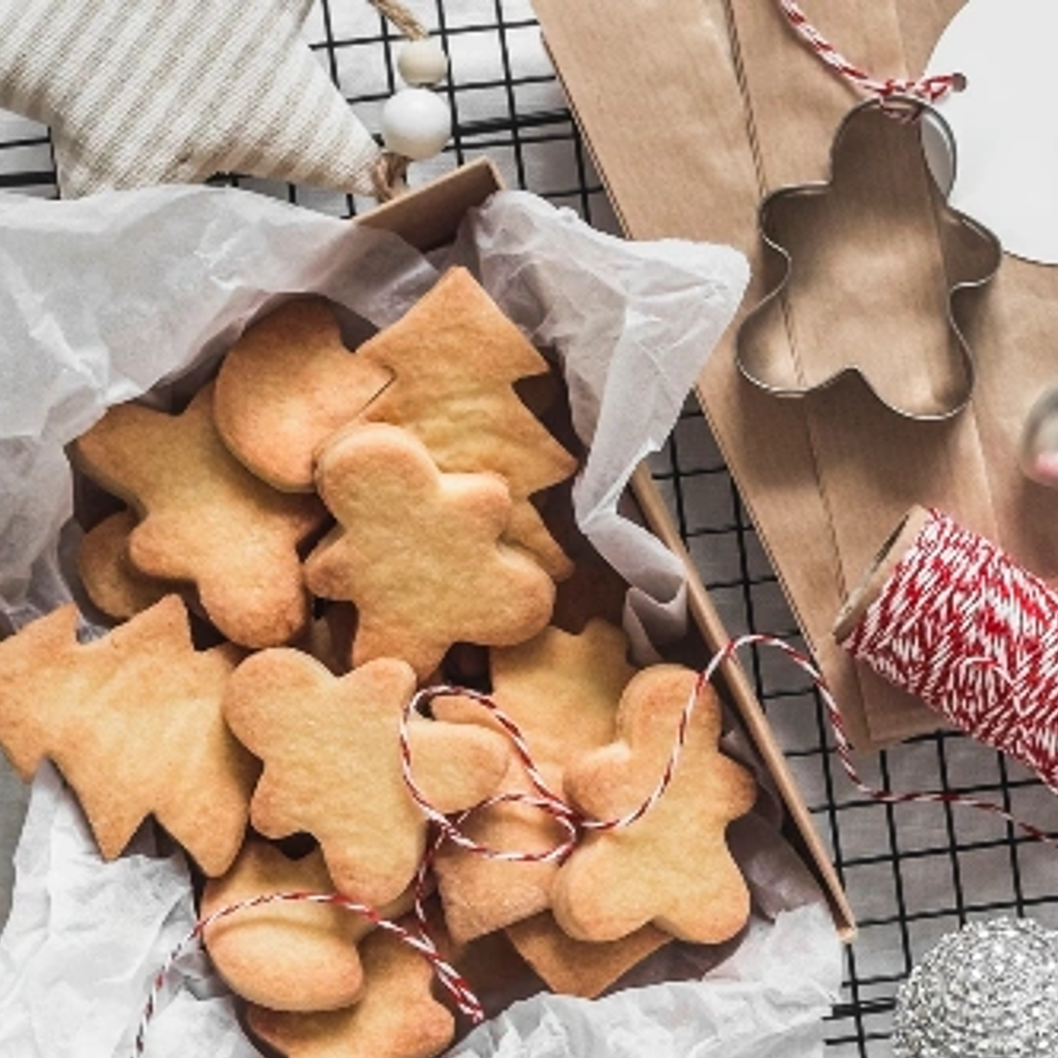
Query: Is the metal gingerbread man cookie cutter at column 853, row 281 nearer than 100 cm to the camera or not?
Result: yep
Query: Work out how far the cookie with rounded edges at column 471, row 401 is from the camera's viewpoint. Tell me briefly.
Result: Around 66.7 cm.
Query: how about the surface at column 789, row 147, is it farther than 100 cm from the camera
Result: nope
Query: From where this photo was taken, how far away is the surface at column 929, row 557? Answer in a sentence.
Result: The camera is 65.5 cm from the surface at column 929, row 557.
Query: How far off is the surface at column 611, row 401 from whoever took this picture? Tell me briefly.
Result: 65.8 cm from the camera.
